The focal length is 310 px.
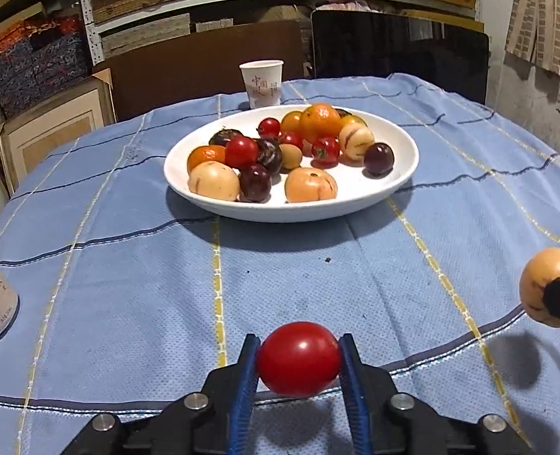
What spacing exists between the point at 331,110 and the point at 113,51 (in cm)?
127.0

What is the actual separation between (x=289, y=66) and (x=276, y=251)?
4.072 ft

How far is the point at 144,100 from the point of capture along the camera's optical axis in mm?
1161

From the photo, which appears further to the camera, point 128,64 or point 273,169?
point 128,64

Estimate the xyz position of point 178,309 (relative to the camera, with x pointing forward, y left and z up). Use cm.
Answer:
(19.7, 7.0, -5.4)

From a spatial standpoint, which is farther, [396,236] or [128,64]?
[128,64]

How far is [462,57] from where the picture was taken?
122.5cm

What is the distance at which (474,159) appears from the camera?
33.4cm

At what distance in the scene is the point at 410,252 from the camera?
221mm

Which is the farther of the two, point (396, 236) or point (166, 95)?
point (166, 95)

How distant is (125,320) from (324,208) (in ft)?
0.533

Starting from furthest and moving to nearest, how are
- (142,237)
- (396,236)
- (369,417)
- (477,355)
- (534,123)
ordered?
(534,123) > (142,237) > (396,236) > (477,355) > (369,417)

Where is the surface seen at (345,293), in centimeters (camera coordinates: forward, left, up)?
(19.7, -4.3, -4.3)

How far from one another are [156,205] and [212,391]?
9.98 inches

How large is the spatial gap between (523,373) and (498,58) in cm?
185.9

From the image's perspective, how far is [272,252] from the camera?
0.759ft

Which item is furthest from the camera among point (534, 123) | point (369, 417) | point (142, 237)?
point (534, 123)

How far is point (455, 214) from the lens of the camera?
0.254 meters

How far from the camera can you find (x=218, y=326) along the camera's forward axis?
0.184 metres

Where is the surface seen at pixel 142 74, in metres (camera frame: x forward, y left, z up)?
(1.108, 0.581, 0.664)

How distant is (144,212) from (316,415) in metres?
0.248

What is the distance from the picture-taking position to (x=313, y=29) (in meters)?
1.092

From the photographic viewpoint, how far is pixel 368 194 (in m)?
0.217
